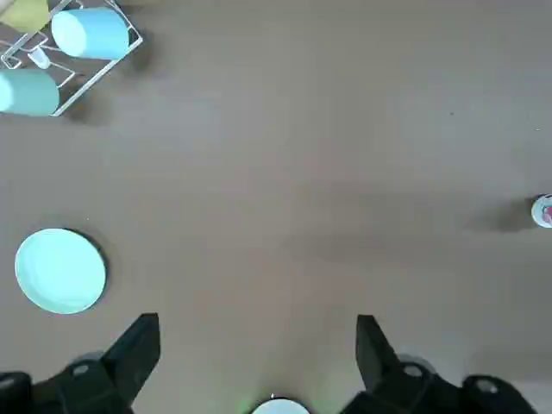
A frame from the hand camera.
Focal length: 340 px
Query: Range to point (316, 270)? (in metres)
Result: 0.693
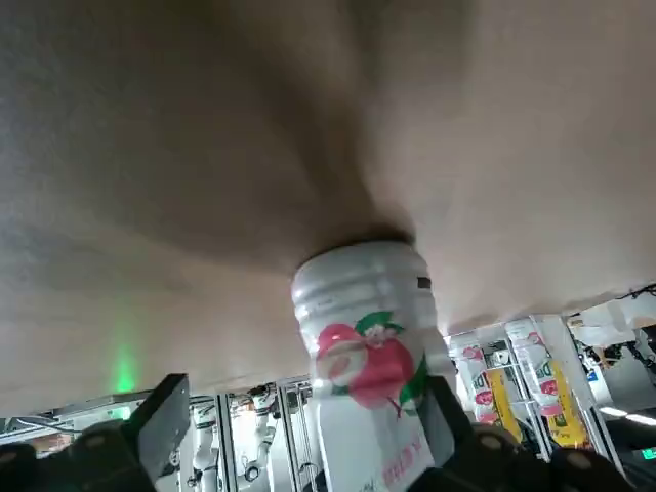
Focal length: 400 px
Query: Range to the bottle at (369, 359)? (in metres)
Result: 0.152
